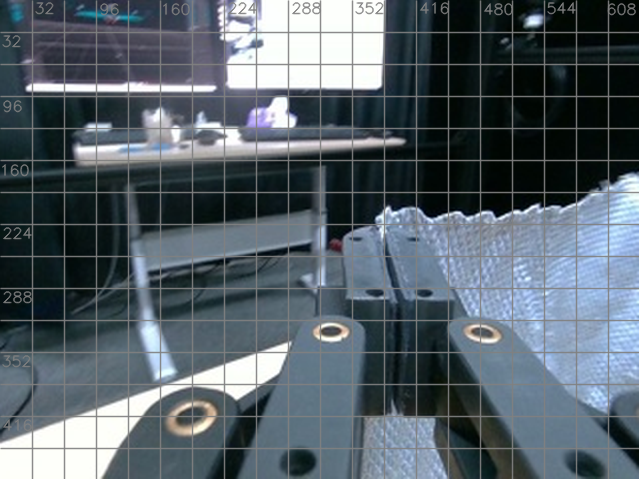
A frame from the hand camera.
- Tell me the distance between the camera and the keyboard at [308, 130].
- 1.49 metres.
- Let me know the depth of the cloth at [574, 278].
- 0.19 metres.
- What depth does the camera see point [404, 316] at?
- 0.08 metres.
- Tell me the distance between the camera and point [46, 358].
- 1.52 metres.
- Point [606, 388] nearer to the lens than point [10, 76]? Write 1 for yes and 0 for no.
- 1
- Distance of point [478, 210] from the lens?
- 1.53 metres.
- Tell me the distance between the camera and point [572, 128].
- 1.29 metres.
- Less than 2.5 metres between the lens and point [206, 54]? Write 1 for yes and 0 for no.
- 1
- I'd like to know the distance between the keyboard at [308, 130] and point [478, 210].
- 0.66 metres.
